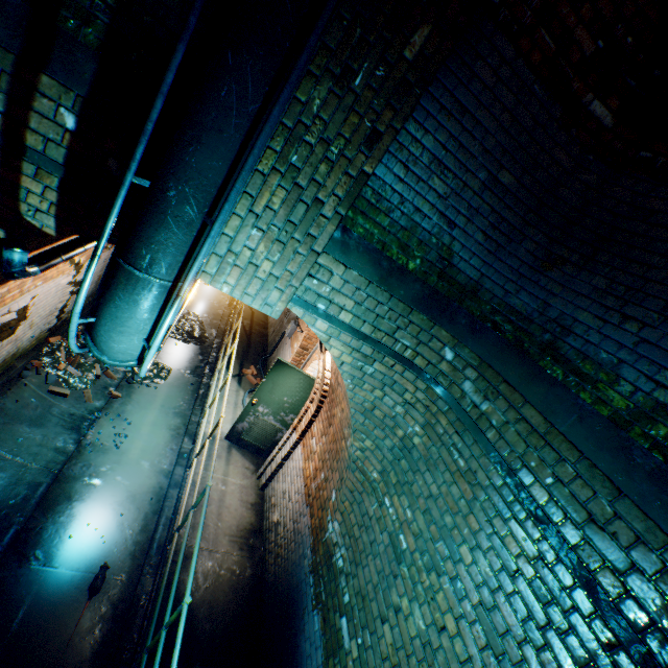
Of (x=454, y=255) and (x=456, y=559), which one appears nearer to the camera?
(x=456, y=559)

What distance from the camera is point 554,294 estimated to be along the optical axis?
2873mm

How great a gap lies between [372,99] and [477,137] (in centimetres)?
92

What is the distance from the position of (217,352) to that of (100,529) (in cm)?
591

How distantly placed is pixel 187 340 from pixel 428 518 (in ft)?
29.8

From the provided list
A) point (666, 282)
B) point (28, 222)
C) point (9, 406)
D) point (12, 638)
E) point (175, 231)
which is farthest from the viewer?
point (9, 406)

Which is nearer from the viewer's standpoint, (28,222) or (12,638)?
(28,222)

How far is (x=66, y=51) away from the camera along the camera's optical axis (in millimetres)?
2008

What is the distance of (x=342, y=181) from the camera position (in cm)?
250

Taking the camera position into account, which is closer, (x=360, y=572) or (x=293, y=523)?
(x=360, y=572)

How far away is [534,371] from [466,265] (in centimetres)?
109

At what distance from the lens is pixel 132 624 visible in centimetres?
433

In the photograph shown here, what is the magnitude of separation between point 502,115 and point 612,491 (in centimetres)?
271

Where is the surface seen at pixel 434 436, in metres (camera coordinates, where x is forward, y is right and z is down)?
(3.31, 1.00, 1.02)

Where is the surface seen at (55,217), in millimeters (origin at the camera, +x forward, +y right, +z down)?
(2420, -2015, -843)

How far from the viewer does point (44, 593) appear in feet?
13.8

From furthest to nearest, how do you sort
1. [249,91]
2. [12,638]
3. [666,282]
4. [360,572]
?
1. [12,638]
2. [360,572]
3. [666,282]
4. [249,91]

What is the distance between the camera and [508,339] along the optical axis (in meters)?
3.06

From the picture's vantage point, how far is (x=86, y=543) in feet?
15.9

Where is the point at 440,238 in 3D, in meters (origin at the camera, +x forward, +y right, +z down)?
(2.95, 0.95, -0.84)

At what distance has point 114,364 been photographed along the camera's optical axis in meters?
2.63

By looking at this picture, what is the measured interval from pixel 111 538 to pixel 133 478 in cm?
106

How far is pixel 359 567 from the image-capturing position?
3.41 meters
